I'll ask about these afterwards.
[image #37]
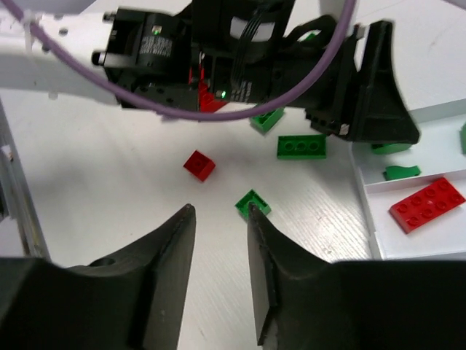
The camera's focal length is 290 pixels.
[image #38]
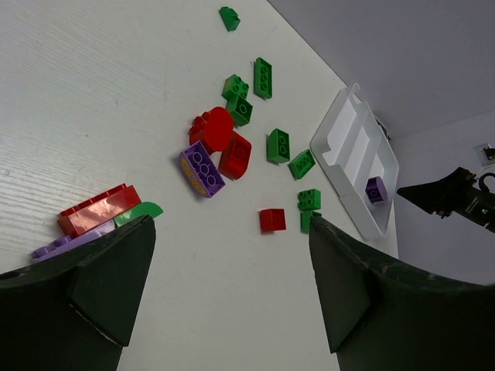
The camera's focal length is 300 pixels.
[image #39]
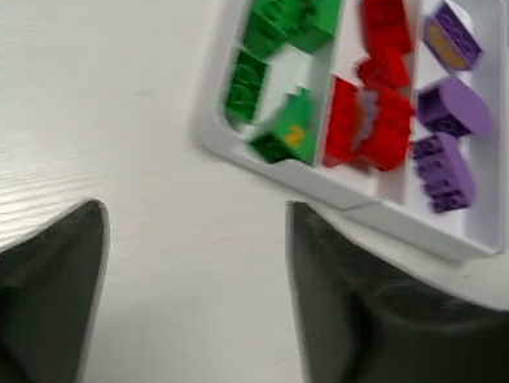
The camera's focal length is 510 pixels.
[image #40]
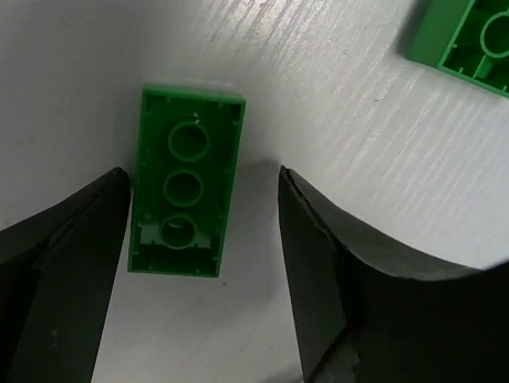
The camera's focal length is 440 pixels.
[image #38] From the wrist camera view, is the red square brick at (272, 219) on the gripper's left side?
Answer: no
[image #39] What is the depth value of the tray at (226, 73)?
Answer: Roughly 31.4 cm.
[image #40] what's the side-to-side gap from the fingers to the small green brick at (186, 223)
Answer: Roughly 0.5 cm to the left for the small green brick at (186, 223).
